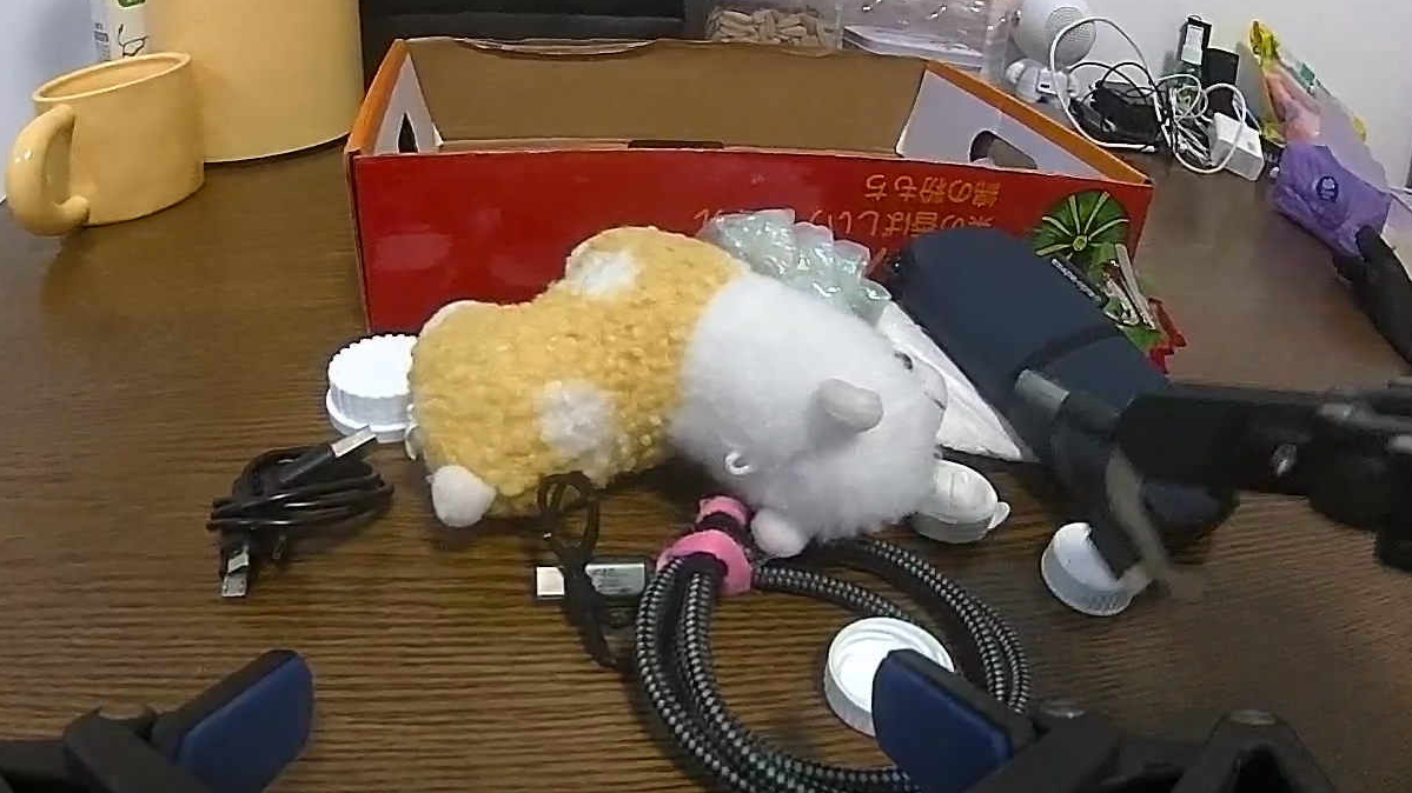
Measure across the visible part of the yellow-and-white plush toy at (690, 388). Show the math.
True size: about 13.1 cm
Endpoints: (412, 364), (943, 411)
Size in pixels = sqrt((943 - 412)^2 + (411 - 364)^2) = 533 px
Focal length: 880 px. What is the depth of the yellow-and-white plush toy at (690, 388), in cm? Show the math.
Depth = focal length * true size / size in pixels = 880 * 13.1 / 533 = 21.6 cm
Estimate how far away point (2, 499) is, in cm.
23.6
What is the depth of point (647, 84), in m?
0.483
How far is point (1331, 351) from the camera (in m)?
0.361
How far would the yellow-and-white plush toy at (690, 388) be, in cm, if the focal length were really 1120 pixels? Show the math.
Depth = focal length * true size / size in pixels = 1120 * 13.1 / 533 = 27.5 cm
